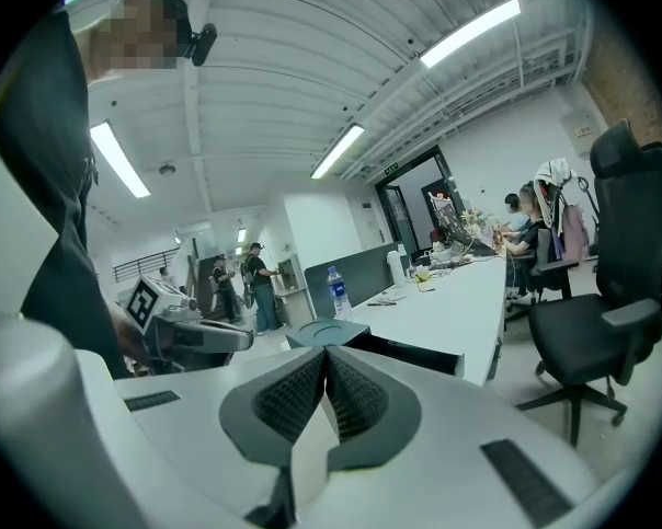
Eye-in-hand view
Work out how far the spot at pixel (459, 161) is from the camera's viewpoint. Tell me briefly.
2.4 m from the camera.
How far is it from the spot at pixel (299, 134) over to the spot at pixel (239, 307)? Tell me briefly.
Somewhere around 3.7 m.
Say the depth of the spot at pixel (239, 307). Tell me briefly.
Depth: 3.5 m.
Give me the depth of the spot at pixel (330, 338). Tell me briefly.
0.4 m or so.
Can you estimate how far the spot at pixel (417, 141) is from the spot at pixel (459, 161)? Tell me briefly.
Just about 0.9 m.
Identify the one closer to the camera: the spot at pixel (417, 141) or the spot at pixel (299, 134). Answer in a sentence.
The nearer one is the spot at pixel (299, 134).
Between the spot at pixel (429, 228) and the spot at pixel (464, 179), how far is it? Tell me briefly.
About 1.4 m.
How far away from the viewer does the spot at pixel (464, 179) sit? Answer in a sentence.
It's about 2.5 m away.
